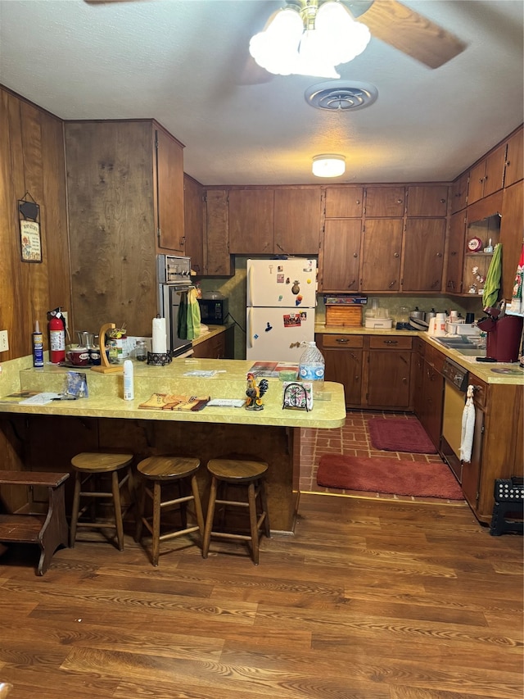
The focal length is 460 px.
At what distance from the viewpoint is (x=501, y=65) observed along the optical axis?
7.13 ft

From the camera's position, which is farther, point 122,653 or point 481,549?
point 481,549

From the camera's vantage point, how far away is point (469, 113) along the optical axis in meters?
2.83

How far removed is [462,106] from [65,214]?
258 centimetres

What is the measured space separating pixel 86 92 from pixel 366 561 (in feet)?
9.81

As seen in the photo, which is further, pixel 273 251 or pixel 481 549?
pixel 273 251

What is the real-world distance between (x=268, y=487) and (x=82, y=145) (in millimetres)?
2509

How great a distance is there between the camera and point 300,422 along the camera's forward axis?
7.46ft

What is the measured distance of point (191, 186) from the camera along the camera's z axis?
4938 millimetres

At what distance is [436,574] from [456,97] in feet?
8.44

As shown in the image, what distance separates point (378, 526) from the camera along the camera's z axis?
9.27ft

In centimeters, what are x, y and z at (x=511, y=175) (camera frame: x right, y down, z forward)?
(176, -123, 326)

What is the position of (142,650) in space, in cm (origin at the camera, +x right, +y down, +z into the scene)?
(-48, 122, 188)

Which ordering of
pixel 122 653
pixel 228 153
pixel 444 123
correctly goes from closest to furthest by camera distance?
pixel 122 653 → pixel 444 123 → pixel 228 153

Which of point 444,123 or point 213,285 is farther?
point 213,285

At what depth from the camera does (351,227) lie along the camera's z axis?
5.20 metres

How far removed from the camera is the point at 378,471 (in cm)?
359

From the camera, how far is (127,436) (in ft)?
9.25

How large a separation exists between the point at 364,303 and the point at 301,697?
434 cm

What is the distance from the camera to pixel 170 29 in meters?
1.89

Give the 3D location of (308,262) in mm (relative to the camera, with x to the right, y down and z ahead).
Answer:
(498, -933, 4973)

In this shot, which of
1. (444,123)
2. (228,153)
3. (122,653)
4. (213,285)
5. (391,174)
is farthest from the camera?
(213,285)

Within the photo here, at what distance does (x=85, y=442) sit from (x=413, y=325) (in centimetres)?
381
